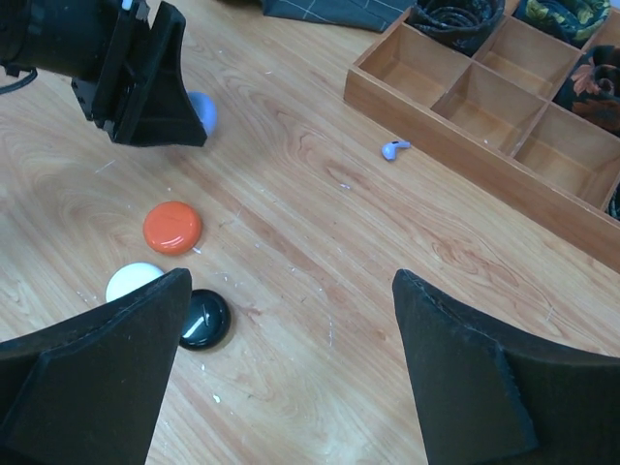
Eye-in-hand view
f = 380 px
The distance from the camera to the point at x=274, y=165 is 375mm.
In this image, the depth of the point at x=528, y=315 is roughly 324mm.
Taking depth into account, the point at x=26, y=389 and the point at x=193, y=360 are 255mm apart.
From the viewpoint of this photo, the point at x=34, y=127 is 384mm away.
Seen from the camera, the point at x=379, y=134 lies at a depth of 394mm.
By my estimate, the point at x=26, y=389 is 63mm from the camera.
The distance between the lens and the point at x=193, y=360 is 301mm.
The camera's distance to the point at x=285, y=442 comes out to 281mm.
